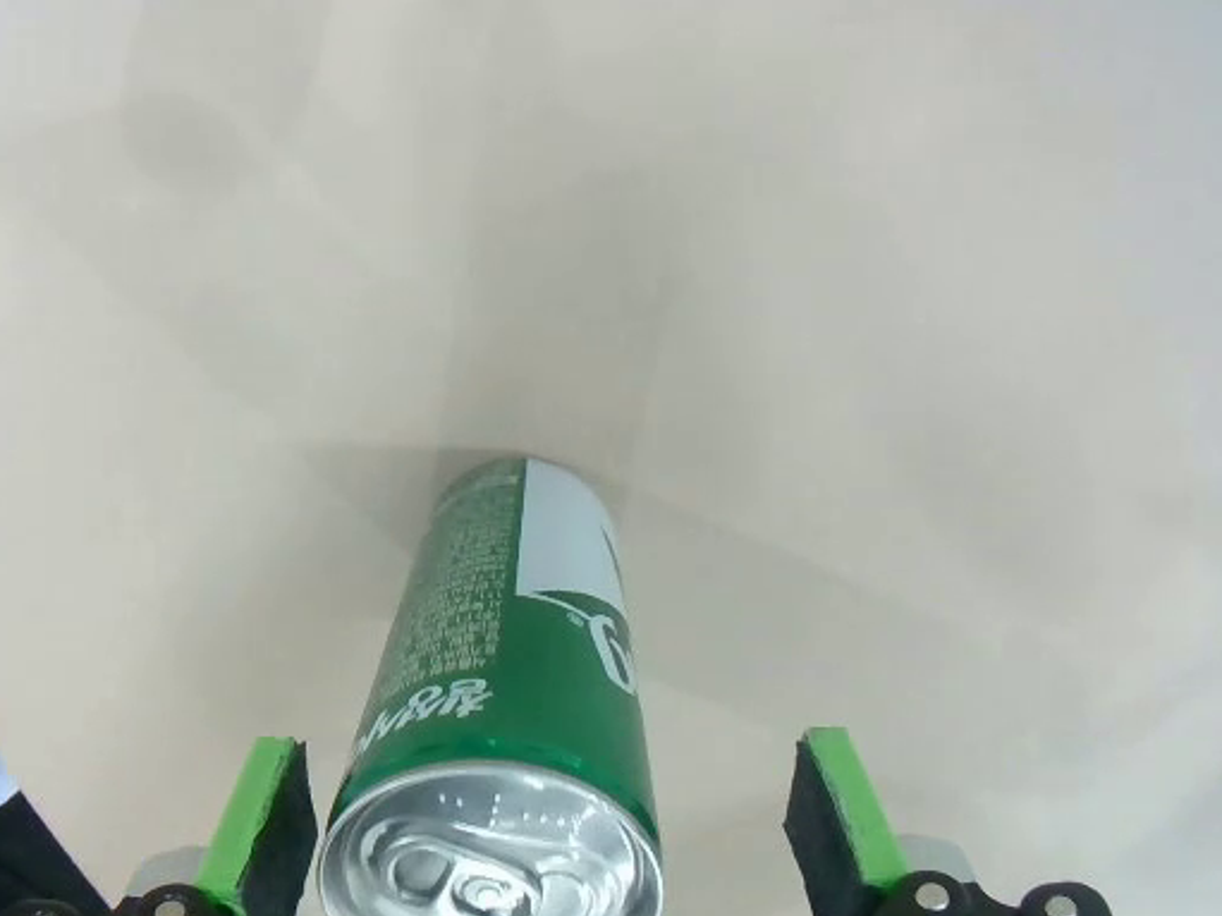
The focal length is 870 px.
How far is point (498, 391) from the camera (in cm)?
22.1
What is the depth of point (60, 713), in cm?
27.3
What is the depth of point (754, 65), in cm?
18.5
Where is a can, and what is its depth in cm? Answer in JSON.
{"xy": [491, 843], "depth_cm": 11.6}
